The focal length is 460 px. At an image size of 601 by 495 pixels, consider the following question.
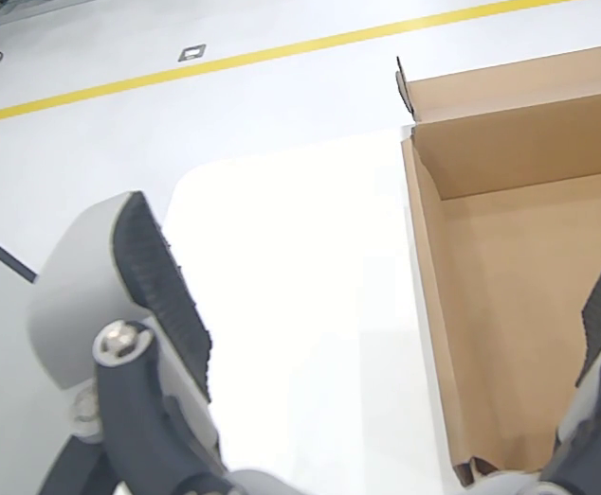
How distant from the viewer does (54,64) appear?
2.667 meters

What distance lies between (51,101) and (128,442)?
8.910ft

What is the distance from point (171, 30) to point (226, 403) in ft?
8.642

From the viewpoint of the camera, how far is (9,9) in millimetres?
3481

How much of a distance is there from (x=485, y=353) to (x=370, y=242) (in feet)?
0.428

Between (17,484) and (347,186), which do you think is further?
(17,484)

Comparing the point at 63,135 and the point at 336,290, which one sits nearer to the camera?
the point at 336,290

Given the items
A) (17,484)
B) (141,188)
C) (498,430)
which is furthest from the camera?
(141,188)

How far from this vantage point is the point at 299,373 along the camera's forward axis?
12.22 inches

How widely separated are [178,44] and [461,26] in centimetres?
144.2

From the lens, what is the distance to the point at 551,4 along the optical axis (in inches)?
66.89

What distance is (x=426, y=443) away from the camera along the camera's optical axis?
10.16 inches

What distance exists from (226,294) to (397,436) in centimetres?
16.9

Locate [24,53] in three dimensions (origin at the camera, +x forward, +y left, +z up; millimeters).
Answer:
(2904, 1672, 1177)

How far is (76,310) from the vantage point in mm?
94

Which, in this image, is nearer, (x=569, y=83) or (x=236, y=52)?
(x=569, y=83)

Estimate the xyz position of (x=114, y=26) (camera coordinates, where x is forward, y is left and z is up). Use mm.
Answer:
(2771, 1102, 1305)

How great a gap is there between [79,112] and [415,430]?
7.814 feet

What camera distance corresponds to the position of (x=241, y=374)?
0.323m

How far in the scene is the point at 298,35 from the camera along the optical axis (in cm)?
210.8

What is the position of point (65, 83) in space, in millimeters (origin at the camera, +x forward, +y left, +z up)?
(2479, 1209, 849)

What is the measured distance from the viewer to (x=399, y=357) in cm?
29.5

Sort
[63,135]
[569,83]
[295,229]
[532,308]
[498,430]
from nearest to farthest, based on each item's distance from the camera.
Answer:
[498,430] → [532,308] → [295,229] → [569,83] → [63,135]
